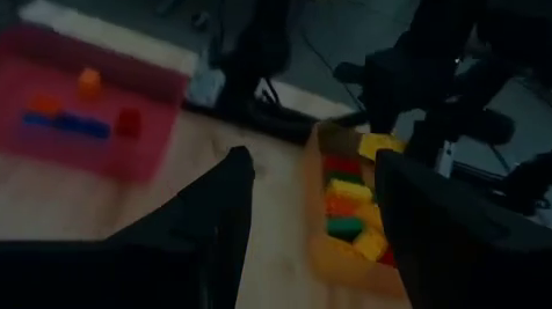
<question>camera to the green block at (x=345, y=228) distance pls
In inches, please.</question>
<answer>19.8in.</answer>
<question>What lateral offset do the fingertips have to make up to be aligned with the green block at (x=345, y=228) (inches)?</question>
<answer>2.8in right.</answer>
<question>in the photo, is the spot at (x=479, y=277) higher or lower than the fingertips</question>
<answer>Lower.</answer>
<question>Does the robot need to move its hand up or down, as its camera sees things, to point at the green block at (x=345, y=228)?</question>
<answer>Down.</answer>
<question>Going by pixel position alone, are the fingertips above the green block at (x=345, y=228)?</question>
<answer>Yes.</answer>
